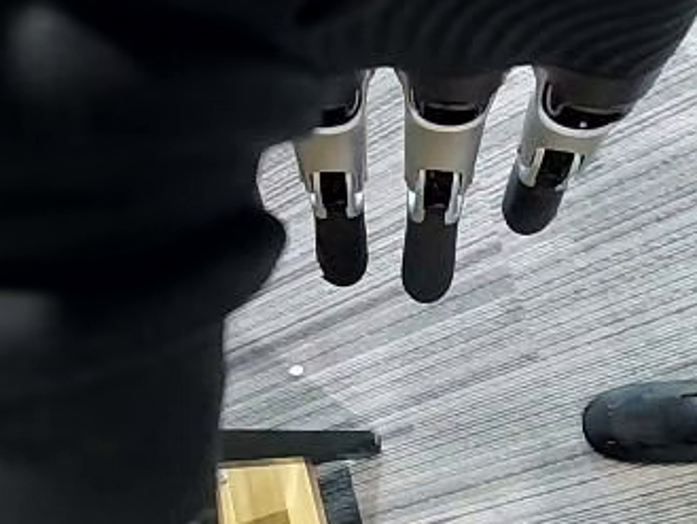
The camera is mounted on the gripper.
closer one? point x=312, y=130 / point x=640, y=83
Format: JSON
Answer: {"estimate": "point x=312, y=130"}
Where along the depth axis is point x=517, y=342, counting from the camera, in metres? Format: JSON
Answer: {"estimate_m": 0.587}
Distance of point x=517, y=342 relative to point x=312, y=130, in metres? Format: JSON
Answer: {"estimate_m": 0.550}
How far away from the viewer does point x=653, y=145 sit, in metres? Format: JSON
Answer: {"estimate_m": 0.564}
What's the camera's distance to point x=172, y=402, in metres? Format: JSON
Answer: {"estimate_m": 0.060}
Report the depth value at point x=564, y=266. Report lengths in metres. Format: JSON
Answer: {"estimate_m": 0.580}
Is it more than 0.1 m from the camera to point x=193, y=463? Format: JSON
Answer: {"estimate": false}
